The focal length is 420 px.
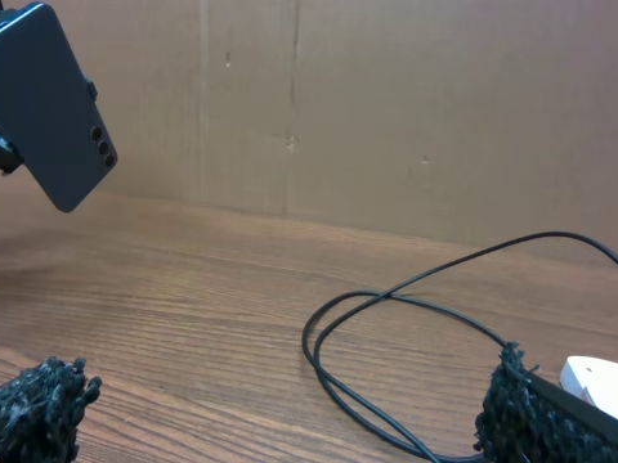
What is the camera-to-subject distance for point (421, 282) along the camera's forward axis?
1.672 feet

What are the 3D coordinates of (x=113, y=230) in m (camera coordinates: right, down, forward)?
(-0.277, -0.001, 0.577)

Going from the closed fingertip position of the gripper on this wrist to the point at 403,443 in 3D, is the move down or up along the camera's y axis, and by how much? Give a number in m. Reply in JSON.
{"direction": "down", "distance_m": 0.118}

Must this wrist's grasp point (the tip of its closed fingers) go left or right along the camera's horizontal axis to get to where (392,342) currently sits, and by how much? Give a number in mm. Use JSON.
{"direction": "right", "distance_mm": 84}

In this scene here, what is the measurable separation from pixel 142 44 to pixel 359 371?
1.825 ft

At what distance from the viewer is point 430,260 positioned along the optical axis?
0.563 m

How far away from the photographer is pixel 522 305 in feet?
1.583

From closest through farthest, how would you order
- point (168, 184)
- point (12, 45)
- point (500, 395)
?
1. point (500, 395)
2. point (12, 45)
3. point (168, 184)

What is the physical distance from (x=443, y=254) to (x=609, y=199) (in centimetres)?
21.8

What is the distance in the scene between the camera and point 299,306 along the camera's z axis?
44.6 centimetres

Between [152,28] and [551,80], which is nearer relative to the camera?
[551,80]

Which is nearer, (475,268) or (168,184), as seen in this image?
(475,268)

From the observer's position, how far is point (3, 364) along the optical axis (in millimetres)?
337

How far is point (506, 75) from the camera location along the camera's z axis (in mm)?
526

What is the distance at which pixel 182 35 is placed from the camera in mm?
594

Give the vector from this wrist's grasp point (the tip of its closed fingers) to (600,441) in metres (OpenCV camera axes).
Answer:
(0.049, -0.003, -0.030)

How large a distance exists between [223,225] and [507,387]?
554 mm

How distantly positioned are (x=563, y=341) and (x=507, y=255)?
0.597 feet

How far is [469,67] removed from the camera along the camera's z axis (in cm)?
53.2

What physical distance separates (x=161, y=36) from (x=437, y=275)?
51.4 centimetres

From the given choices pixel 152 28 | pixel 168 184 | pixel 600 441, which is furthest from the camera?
pixel 168 184

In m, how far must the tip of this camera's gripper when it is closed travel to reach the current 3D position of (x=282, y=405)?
0.252

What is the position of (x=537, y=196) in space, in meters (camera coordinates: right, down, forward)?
(0.305, -0.047, 0.572)

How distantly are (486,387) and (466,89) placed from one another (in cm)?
36.7

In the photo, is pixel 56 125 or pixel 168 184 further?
pixel 168 184

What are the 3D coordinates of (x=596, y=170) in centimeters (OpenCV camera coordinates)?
(36.4, -7.8, 54.4)

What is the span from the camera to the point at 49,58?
280 mm
